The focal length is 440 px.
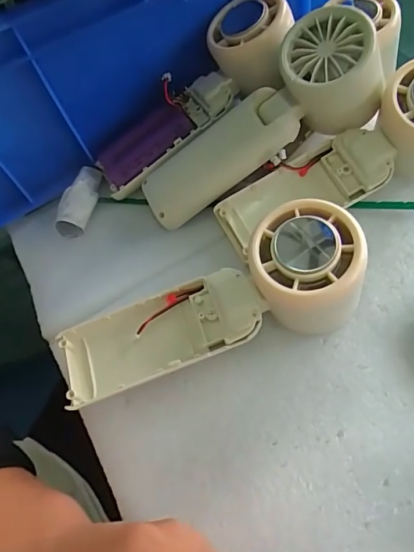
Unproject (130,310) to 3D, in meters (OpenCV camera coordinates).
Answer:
(-0.041, 0.018, 0.243)

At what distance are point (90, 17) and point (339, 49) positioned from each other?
0.459 ft

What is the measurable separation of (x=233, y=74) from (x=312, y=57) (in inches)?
2.50

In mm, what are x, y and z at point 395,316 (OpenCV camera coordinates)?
(103, 22, 236)

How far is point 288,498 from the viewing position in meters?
0.21

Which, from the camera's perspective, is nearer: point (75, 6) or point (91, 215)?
point (75, 6)

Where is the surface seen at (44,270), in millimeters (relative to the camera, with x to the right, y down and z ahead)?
(-109, -4, 305)

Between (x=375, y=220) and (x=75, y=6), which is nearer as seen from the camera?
(x=75, y=6)

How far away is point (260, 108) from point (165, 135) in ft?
0.22

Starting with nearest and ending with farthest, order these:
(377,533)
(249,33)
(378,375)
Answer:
(377,533)
(378,375)
(249,33)

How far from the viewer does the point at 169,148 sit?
289 mm

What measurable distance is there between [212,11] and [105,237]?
0.17 meters

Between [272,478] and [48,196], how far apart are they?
23.6 cm

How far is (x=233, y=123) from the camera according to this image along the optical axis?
0.882 feet

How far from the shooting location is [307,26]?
9.43 inches

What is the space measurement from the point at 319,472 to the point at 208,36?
0.26 metres

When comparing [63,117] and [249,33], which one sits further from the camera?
[63,117]

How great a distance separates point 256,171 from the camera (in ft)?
0.87

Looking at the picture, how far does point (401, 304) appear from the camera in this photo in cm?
23.9

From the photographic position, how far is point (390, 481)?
0.668 feet

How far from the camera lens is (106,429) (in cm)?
24.3

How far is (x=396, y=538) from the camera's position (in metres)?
0.19

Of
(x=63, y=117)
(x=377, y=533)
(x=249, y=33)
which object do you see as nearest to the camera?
(x=377, y=533)
